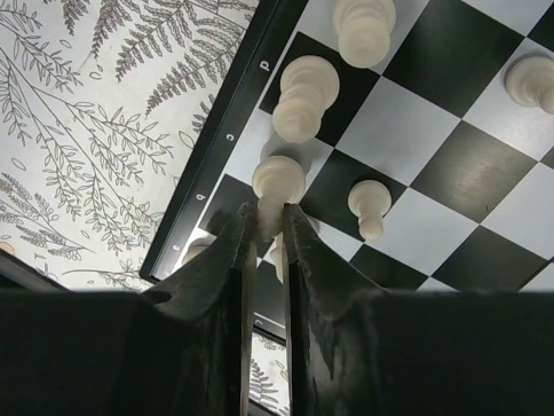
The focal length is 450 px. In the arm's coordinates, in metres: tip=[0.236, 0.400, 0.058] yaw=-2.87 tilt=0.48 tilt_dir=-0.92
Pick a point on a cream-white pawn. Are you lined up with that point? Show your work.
Cream-white pawn: pixel (279, 177)
Going straight down, the gripper lands at: (267, 216)
Gap right in the picture: about 0.001 m
Gap up in the picture: about 0.007 m
Picture right, in the arm's axes = (cos(yaw), sin(yaw)) = (cos(-2.87), sin(-2.87)) = (-0.963, -0.268)
Picture up, in the arm's axes = (-sin(yaw), cos(yaw)) = (0.268, -0.963)
Move = gap right * picture right + gap up * picture up = 0.001 * (-0.963, -0.268) + 0.007 * (0.268, -0.963) = (0.001, -0.007) m
New position = tip + move = (0.236, 0.400) + (0.001, -0.007) = (0.237, 0.393) m
Length of the move = sqrt(0.001^2 + (-0.007)^2) = 0.007 m
Lined up (within 0.02 m)? 0.007 < 0.02, so yes
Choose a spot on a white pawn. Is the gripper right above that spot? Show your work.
White pawn: pixel (371, 199)
Going straight down, the gripper lands at: (267, 216)
Gap right in the picture: about 0.035 m
Gap up in the picture: about -0.002 m
Picture right, in the arm's axes = (cos(yaw), sin(yaw)) = (cos(-2.87), sin(-2.87)) = (-0.963, -0.268)
Picture up, in the arm's axes = (-sin(yaw), cos(yaw)) = (0.268, -0.963)
Move = gap right * picture right + gap up * picture up = 0.035 * (-0.963, -0.268) + (-0.002) * (0.268, -0.963) = (-0.034, -0.007) m
New position = tip + move = (0.236, 0.400) + (-0.034, -0.007) = (0.202, 0.393) m
Length of the move = sqrt((-0.034)^2 + (-0.007)^2) = 0.035 m
Lined up (within 0.02 m)? 0.035 >= 0.02, so no
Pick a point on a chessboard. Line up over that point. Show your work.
Chessboard: pixel (513, 196)
Going straight down, the gripper lands at: (267, 216)
Gap right in the picture: about 0.085 m
Gap up in the picture: about -0.001 m
Picture right, in the arm's axes = (cos(yaw), sin(yaw)) = (cos(-2.87), sin(-2.87)) = (-0.963, -0.268)
Picture up, in the arm's axes = (-sin(yaw), cos(yaw)) = (0.268, -0.963)
Move = gap right * picture right + gap up * picture up = 0.085 * (-0.963, -0.268) + (-0.001) * (0.268, -0.963) = (-0.082, -0.022) m
New position = tip + move = (0.236, 0.400) + (-0.082, -0.022) = (0.154, 0.378) m
Length of the move = sqrt((-0.082)^2 + (-0.022)^2) = 0.085 m
Already lined up (within 0.02 m)? 0.085 >= 0.02, so no
